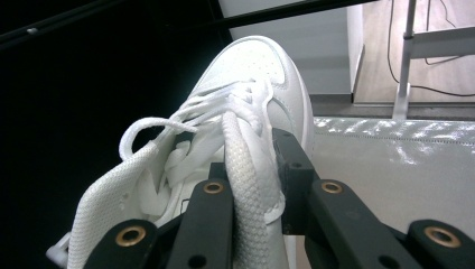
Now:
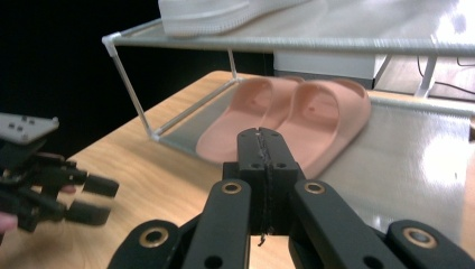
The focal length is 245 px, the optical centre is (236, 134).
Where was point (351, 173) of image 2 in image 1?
out of view
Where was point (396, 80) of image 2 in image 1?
[372, 89]
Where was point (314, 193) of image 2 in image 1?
on the gripper
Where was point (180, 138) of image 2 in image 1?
out of view
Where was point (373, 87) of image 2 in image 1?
[353, 101]
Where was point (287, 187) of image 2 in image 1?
on the gripper
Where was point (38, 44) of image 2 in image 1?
out of view
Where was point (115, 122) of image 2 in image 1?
hidden
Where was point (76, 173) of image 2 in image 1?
moved
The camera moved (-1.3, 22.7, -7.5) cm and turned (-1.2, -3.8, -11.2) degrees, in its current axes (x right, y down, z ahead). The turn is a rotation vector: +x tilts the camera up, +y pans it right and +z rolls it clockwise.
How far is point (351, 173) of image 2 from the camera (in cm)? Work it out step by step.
Match in image 1: out of view, so can't triangulate
Depth: about 30.8 cm
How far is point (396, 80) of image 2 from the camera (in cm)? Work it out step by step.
Match in image 1: (372, 89)
Lens distortion: small
Without the rotation = (372, 89) rotated by (1.2, 3.8, 11.2) degrees = (402, 112)
Disparity in y = 112 - 80 = 32 px
Pixels from centre = 112 - 134 = -22 px
Depth = (focal length * move down - pixels from centre * move ahead) / disparity = (245 * 22.7 - (-22) * (-7.5)) / 32 = (5561.5 - 165) / 32 = 5396.5 / 32 = 168.6 cm
